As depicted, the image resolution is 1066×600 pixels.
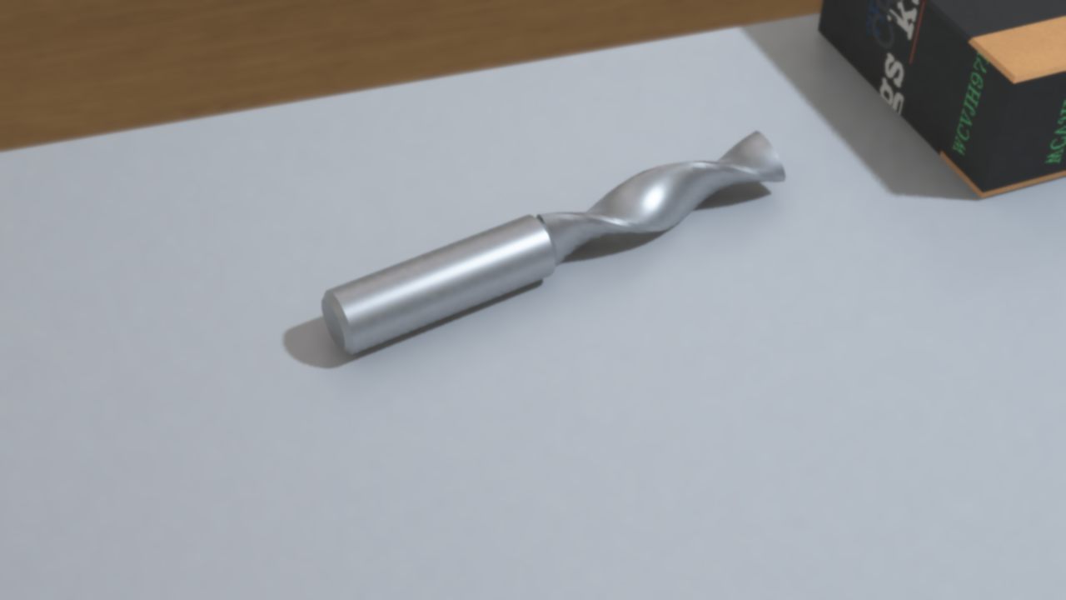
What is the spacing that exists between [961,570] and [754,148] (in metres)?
0.10

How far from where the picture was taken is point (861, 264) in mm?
280

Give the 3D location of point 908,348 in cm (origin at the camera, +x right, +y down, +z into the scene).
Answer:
(7.0, 0.9, 26.2)

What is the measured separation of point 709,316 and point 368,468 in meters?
0.07

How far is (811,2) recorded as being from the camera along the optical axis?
197.9 cm

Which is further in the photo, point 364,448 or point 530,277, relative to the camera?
point 530,277

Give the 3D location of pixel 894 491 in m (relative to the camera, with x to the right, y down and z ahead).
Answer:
(0.061, 0.032, 0.238)

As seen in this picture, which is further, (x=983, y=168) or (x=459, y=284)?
(x=983, y=168)

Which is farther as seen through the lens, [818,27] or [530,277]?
[818,27]

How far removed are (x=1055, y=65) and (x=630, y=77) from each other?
9.5 centimetres

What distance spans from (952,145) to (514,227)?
3.91 inches

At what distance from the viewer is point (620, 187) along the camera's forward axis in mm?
283

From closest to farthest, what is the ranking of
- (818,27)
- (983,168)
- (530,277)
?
(530,277) < (983,168) < (818,27)

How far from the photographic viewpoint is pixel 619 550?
229mm

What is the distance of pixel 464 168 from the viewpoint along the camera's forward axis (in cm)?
30.2

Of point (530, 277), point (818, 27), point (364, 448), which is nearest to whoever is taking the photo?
point (364, 448)

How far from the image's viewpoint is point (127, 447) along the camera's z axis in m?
0.24

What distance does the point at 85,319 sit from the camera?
0.880 ft

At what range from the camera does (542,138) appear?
1.016 feet

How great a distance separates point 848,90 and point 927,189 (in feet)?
0.12

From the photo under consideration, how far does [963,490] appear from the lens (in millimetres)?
238

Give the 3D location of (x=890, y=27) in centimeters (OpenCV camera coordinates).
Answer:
(7.9, -6.0, 30.9)

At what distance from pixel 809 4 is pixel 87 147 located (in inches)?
70.02
